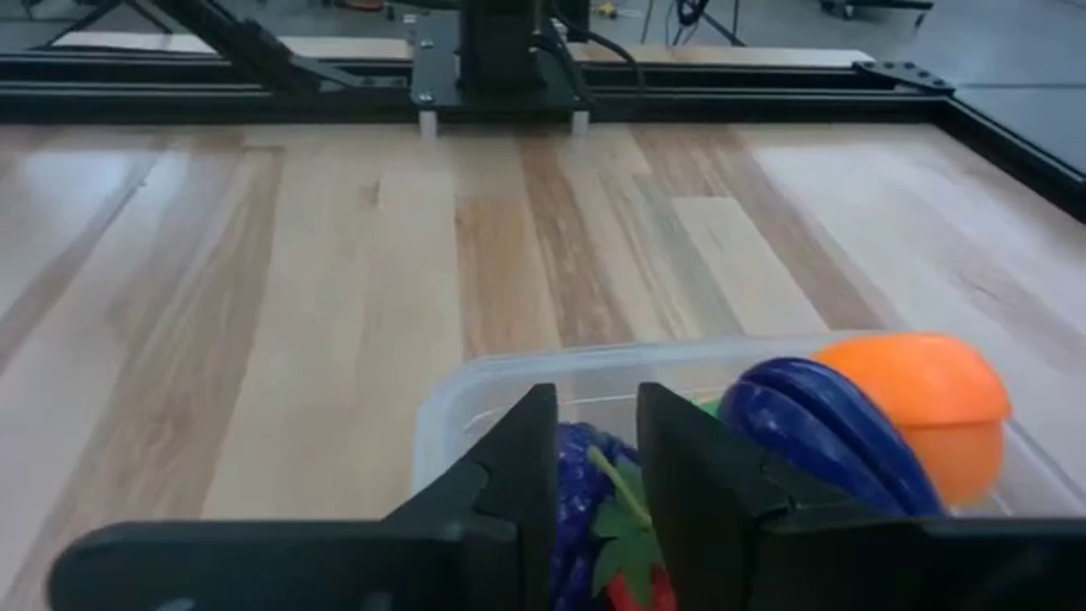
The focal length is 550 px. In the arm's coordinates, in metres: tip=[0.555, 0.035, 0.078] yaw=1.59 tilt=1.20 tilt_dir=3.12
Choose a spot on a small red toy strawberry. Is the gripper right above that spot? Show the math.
Small red toy strawberry: pixel (628, 574)
Going straight down, the gripper lands at: (571, 509)
Gap right in the image ≈ 0.013 m
Gap up in the image ≈ -0.016 m
Image right, in the arm's axes = (cos(yaw), sin(yaw)) = (cos(1.59), sin(1.59)) = (-0.019, 1.000)
Image up, in the arm's axes = (-sin(yaw), cos(yaw)) = (-1.000, -0.019)
Move = gap right * image right + gap up * image up = 0.013 * (-0.019, 1.000) + (-0.016) * (-1.000, -0.019) = (0.016, 0.013) m
New position = tip + move = (0.555, 0.035) + (0.016, 0.013) = (0.571, 0.048) m
Distance to move = sqrt(0.016^2 + 0.013^2) = 0.021 m
Lined up (within 0.02 m)? 0.021 >= 0.02, so no
